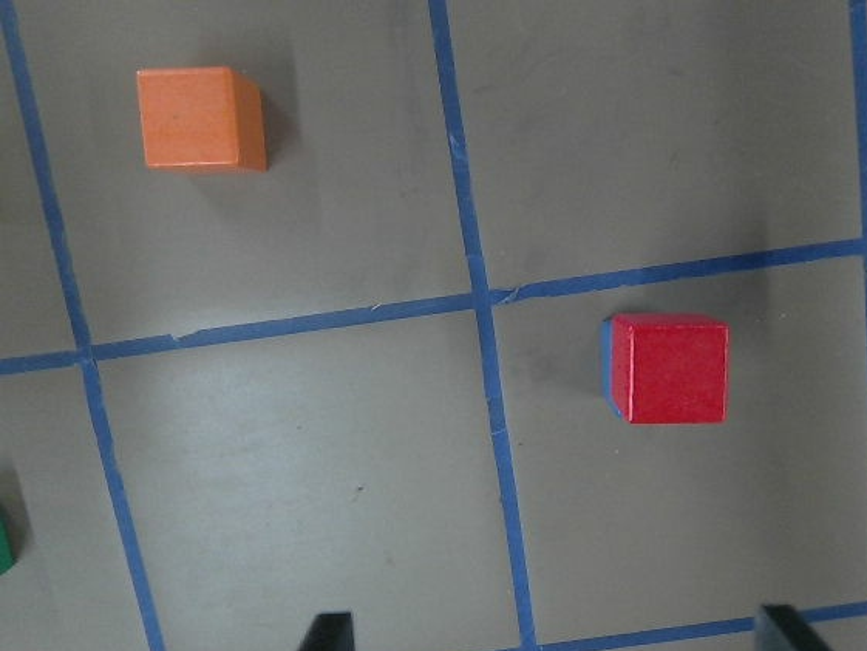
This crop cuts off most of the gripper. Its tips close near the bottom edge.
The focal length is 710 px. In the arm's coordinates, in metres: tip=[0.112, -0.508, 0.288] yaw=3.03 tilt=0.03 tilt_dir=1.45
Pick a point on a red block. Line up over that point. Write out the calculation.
Red block: at (665, 359)
Spot straight below the gripper: (518, 408)
Gap right in the picture ≈ 0.069 m
Gap up in the picture ≈ 0.040 m
Picture right, in the arm's axes = (cos(yaw), sin(yaw)) = (cos(3.03), sin(3.03)) = (-0.994, 0.111)
Picture up, in the arm's axes = (-sin(yaw), cos(yaw)) = (-0.111, -0.994)
Move = gap right * picture right + gap up * picture up = 0.069 * (-0.994, 0.111) + 0.040 * (-0.111, -0.994) = (-0.073, -0.032) m
New position = tip + move = (0.112, -0.508) + (-0.073, -0.032) = (0.039, -0.540) m
Distance to move = sqrt((-0.073)^2 + (-0.032)^2) = 0.080 m
Lined up to begin with (within 0.02 m)? 0.080 >= 0.02, so no
